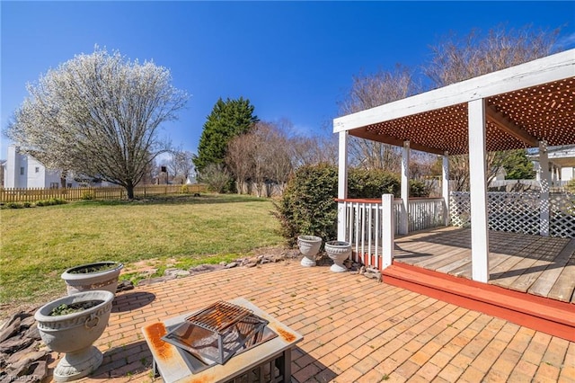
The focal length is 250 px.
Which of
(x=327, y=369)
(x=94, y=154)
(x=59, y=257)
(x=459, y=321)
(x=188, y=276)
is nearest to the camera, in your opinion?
(x=327, y=369)

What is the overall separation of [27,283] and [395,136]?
287 inches

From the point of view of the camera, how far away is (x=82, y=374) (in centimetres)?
190

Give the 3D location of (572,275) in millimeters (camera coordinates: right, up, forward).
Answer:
(3796, -1118, 3318)

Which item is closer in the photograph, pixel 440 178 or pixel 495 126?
pixel 495 126

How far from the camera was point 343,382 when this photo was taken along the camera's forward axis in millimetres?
1868

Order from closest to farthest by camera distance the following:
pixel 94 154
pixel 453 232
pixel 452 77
pixel 453 232 → pixel 452 77 → pixel 94 154

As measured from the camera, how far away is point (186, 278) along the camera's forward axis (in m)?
4.11

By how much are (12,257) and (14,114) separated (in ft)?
52.3

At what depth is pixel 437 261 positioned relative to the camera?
4.03 m

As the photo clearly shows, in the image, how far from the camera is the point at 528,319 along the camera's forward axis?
268 centimetres

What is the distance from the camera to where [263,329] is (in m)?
1.86

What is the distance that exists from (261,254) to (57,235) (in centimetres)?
584

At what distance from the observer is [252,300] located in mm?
3254

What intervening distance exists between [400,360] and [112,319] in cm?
299

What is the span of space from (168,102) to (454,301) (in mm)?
18042

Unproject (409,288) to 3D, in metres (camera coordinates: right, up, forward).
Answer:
(1.78, -1.42, 3.66)

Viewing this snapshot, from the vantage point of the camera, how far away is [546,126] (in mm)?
4977

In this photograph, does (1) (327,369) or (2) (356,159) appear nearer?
(1) (327,369)

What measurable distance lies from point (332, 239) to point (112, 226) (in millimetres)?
7395

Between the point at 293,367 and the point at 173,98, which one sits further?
the point at 173,98

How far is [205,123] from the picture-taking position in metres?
29.0

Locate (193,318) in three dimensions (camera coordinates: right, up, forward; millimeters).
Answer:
(-687, -930, 1825)
